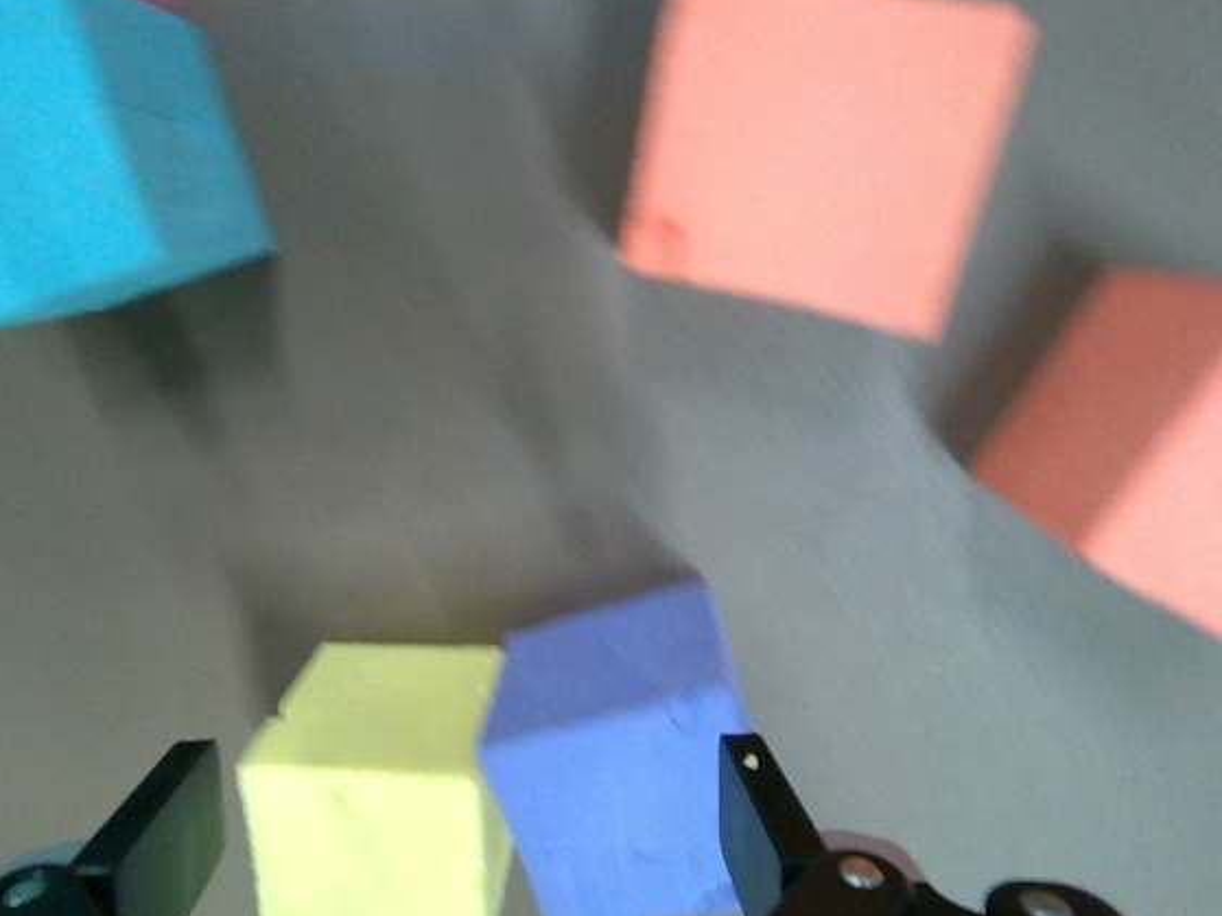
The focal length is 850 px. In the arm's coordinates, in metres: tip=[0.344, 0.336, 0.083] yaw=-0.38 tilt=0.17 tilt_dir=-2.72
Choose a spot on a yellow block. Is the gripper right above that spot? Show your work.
Yellow block: at (372, 820)
Spot straight below the gripper: (523, 570)
Error right in the picture ≈ -0.029 m
Error up in the picture ≈ -0.040 m
Picture right, in the arm's axes = (cos(yaw), sin(yaw)) = (cos(-0.38), sin(-0.38)) = (0.929, -0.371)
Picture up, in the arm's axes = (-sin(yaw), cos(yaw)) = (0.371, 0.929)
Move = error right × picture right + error up × picture up = -0.029 × (0.929, -0.371) + (-0.040) × (0.371, 0.929) = (-0.042, -0.026) m
Goal = tip + move = (0.344, 0.336) + (-0.042, -0.026) = (0.302, 0.310) m
Length of the move = √((-0.042)² + (-0.026)²) = 0.049 m
Lined up (within 0.02 m)? 0.049 ≥ 0.02, so no
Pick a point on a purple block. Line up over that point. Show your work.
Purple block: at (611, 788)
Spot straight below the gripper: (523, 570)
Error right in the picture ≈ 0.028 m
Error up in the picture ≈ -0.029 m
Picture right, in the arm's axes = (cos(yaw), sin(yaw)) = (cos(-0.38), sin(-0.38)) = (0.929, -0.371)
Picture up, in the arm's axes = (-sin(yaw), cos(yaw)) = (0.371, 0.929)
Move = error right × picture right + error up × picture up = 0.028 × (0.929, -0.371) + (-0.029) × (0.371, 0.929) = (0.015, -0.037) m
Goal = tip + move = (0.344, 0.336) + (0.015, -0.037) = (0.359, 0.299) m
Length of the move = √(0.015² + (-0.037)²) = 0.040 m
Lined up already (within 0.02 m)? 0.040 ≥ 0.02, so no
